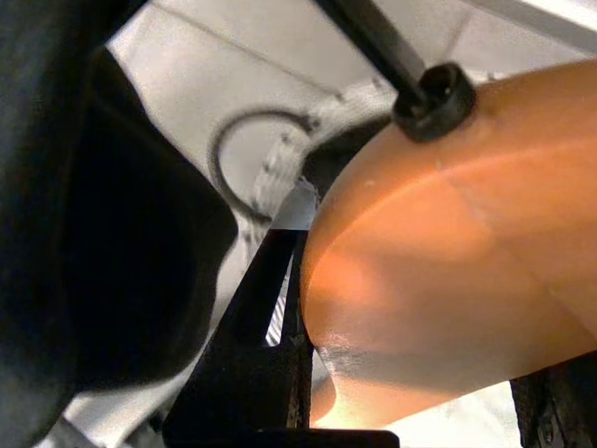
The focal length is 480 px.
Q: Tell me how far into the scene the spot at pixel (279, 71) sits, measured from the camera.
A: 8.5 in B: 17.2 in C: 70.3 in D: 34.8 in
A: D
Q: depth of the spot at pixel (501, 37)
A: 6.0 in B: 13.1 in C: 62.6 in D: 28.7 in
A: D
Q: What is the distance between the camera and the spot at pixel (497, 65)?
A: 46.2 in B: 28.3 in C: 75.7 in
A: B
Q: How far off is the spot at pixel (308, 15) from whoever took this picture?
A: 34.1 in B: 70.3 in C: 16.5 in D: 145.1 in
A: A
